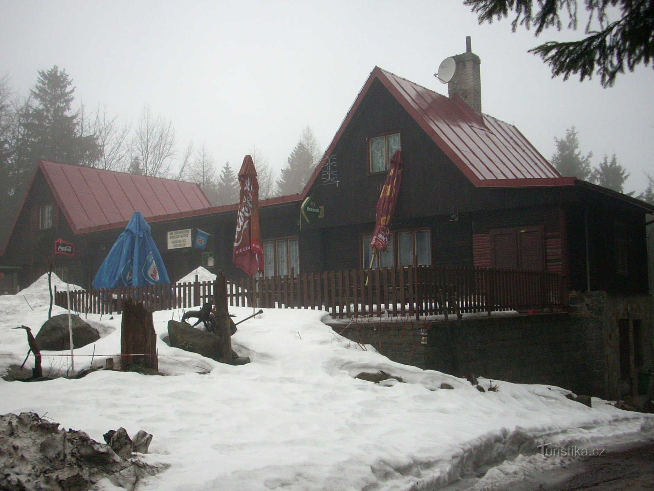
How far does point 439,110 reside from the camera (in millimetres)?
19226

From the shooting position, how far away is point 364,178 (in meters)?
18.4

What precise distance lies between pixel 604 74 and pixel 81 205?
2481 cm

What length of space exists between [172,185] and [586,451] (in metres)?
26.4

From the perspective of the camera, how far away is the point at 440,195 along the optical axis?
1683 centimetres

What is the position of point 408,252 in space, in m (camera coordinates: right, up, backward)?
(2.25, -0.18, -17.78)

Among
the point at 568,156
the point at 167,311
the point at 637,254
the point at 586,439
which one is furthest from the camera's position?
the point at 568,156

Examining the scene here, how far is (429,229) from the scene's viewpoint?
17.4 m

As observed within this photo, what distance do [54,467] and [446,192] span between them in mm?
13606

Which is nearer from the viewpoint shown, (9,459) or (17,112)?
(9,459)

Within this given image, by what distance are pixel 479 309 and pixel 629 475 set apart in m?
5.40

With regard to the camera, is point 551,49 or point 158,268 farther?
point 158,268

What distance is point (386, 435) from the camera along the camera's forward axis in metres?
6.87

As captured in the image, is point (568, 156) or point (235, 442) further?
point (568, 156)

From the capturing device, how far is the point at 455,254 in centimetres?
1690

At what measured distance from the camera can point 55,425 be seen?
15.9ft

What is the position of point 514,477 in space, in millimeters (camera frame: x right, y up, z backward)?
(1919, -2367, -6573)

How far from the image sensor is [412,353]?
1042 cm

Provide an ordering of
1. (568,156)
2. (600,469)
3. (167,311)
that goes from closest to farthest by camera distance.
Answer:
(600,469) → (167,311) → (568,156)

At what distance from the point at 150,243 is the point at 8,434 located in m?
11.3

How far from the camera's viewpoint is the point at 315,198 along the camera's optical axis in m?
19.0

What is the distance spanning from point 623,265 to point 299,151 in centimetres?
4926

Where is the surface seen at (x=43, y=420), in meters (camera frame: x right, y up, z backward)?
(-2.21, -1.36, -4.98)
